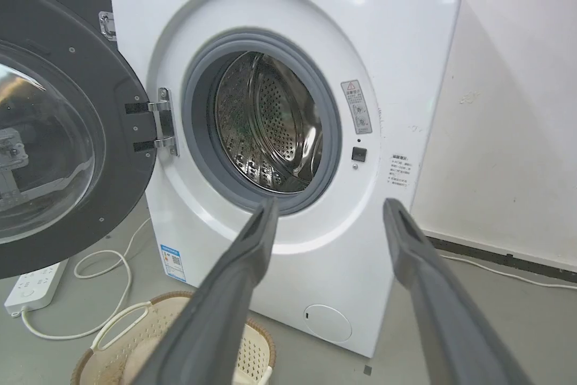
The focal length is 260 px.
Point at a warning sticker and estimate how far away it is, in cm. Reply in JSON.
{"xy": [351, 86], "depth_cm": 38.9}
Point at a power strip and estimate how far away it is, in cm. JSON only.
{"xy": [32, 292], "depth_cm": 65.3}
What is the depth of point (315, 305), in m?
0.57
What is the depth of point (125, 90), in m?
0.46
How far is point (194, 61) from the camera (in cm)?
47.1
